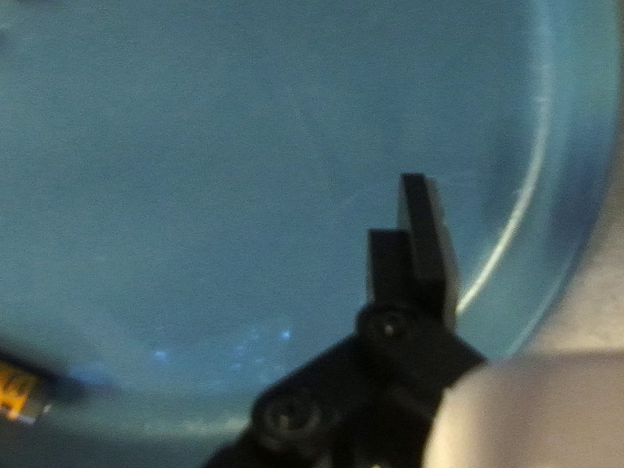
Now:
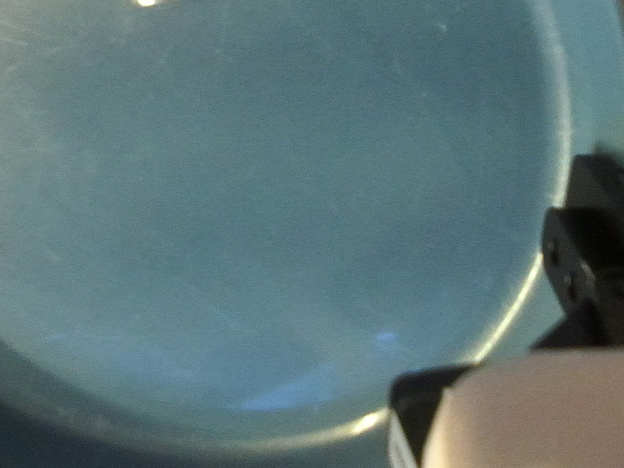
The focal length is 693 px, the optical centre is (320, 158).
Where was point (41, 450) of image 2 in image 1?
out of view
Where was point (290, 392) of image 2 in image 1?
hidden
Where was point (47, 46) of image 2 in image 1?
[146, 48]
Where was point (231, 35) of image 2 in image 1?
[328, 89]
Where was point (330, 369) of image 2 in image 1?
hidden
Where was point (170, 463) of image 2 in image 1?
out of view
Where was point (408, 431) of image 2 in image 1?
on the gripper
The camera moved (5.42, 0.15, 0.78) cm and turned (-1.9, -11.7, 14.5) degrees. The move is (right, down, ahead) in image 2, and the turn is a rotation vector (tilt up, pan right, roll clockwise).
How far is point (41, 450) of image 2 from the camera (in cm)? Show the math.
Match in image 1: out of view, so can't triangulate
Estimated depth ~ 22.7 cm
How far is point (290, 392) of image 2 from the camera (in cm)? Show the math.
Match in image 1: hidden, so can't triangulate
Estimated depth ~ 21.2 cm
